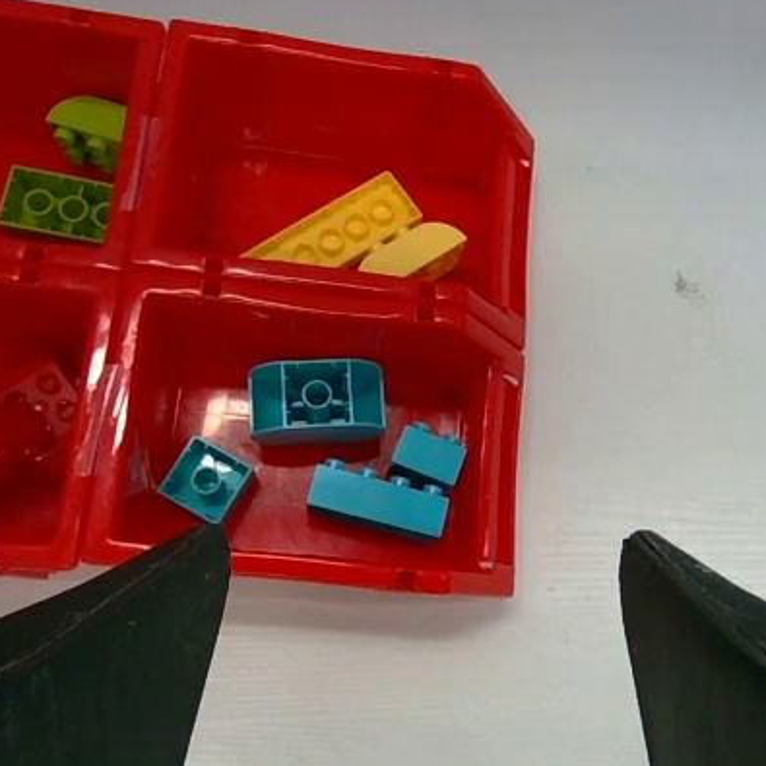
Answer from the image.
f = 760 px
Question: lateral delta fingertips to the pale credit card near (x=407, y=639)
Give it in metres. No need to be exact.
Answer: I can't spot any pale credit card.

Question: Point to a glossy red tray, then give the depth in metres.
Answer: (x=503, y=351), 0.35 m

